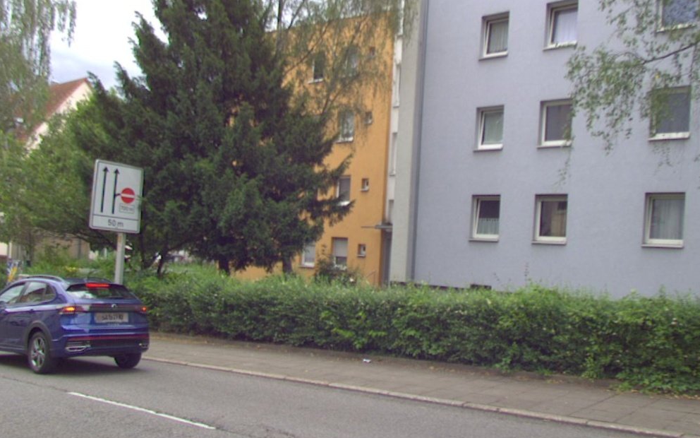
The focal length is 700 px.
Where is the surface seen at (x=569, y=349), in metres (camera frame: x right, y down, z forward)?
(3.17, 1.83, 10.17)

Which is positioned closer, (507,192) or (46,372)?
(46,372)

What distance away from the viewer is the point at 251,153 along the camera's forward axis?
17223 mm

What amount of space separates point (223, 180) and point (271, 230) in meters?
1.80

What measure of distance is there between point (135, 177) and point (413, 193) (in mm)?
9595

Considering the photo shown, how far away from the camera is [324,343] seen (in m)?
13.2

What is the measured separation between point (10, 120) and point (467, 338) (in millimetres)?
22587

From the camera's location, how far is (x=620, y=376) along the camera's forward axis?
994 cm

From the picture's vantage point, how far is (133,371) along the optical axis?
37.8ft

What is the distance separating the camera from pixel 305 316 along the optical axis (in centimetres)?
1335

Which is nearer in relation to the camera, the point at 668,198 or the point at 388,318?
the point at 388,318

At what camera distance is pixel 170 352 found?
1475cm

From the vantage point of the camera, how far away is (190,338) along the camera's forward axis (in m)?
16.0

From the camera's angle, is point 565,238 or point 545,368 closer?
point 545,368

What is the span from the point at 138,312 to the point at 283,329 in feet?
11.0

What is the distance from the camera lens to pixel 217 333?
15.4 metres

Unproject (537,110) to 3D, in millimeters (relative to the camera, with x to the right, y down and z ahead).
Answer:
(5459, -3058, 20903)

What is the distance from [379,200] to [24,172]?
1375cm

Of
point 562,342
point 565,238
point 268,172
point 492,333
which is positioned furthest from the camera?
point 565,238

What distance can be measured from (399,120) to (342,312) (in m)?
17.6

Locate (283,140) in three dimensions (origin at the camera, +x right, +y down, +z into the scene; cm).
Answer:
(-174, -197, 1843)

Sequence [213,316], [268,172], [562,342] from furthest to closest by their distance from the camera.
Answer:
1. [268,172]
2. [213,316]
3. [562,342]

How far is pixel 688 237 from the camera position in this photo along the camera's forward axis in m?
18.1
